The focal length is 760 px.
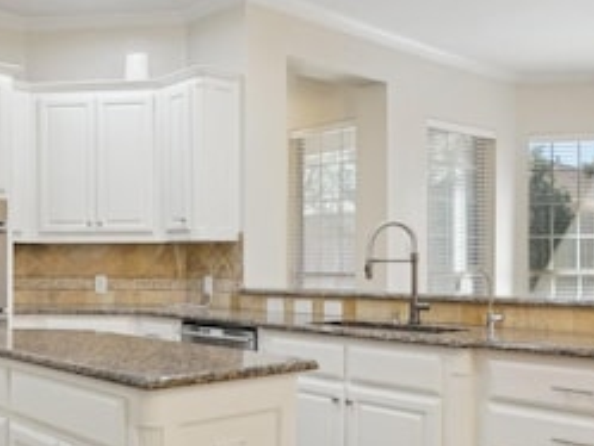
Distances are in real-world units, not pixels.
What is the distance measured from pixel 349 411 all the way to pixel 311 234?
11.2 ft

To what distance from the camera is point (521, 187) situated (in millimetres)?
7803

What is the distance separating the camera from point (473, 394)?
3.07 metres

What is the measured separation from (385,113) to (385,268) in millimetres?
1218

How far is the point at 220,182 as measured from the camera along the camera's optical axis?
4890 millimetres

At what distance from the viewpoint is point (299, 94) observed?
271 inches

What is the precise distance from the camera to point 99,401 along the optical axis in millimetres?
1986

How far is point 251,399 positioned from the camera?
212 centimetres

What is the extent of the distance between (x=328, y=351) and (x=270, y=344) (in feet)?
1.26

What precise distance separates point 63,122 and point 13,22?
3.22 ft

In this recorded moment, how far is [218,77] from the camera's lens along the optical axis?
16.1ft

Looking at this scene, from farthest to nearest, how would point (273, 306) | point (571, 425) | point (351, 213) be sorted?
point (351, 213), point (273, 306), point (571, 425)

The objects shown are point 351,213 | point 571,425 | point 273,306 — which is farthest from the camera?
point 351,213

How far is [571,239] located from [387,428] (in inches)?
205

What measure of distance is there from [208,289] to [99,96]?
1494 mm

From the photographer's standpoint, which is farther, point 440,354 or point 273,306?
point 273,306

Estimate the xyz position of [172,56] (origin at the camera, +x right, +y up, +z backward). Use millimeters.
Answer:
(-898, 1188, -5416)

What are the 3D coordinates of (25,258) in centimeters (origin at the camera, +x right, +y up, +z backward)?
(-191, -24, -509)

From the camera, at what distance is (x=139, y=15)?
17.7 ft

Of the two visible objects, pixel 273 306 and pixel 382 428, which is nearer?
pixel 382 428

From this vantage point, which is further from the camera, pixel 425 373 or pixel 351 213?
pixel 351 213

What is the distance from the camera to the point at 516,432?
294cm

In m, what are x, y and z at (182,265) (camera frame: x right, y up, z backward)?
(-0.82, -0.30, -5.31)
